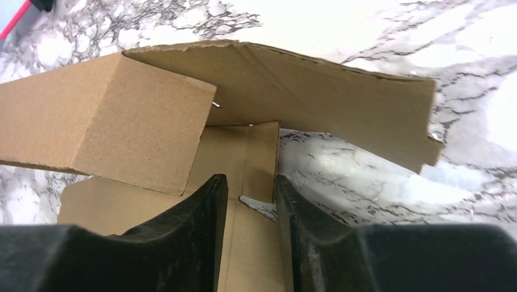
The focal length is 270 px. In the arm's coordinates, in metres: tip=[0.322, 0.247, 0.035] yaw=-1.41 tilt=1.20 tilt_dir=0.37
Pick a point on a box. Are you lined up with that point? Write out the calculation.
Box: at (106, 118)
Where the gripper would land, going straight down: (250, 181)
Offset right in the image ~ -0.017 m
Offset up in the image ~ 0.016 m
Image right, in the arm's axes = (cos(yaw), sin(yaw)) = (cos(-1.41), sin(-1.41)) = (0.160, -0.987)
Image up, in the arm's axes = (-sin(yaw), cos(yaw)) = (0.987, 0.160)
Move = offset right * image right + offset up * image up = -0.017 * (0.160, -0.987) + 0.016 * (0.987, 0.160) = (0.013, 0.019) m
New position = tip + move = (0.322, 0.247) + (0.013, 0.019) = (0.335, 0.266) m
Length of the move = sqrt(0.013**2 + 0.019**2) = 0.023 m
Lined up (within 0.02 m)? 0.023 >= 0.02, so no
